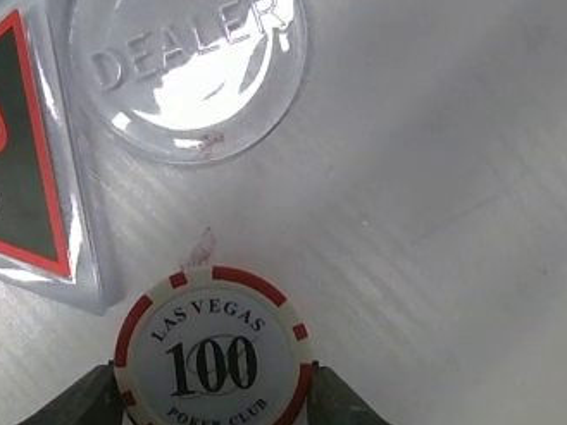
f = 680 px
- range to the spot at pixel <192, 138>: 5.7 inches.
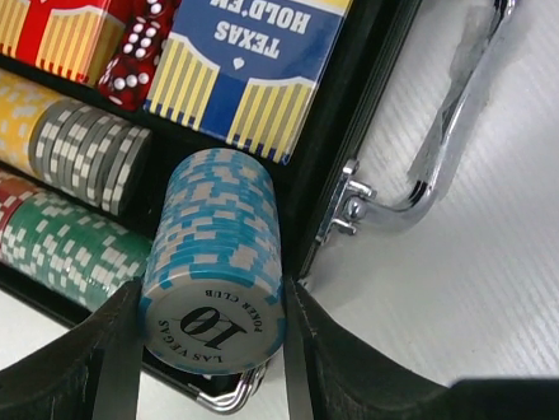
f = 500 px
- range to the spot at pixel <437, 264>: 8.3 inches.
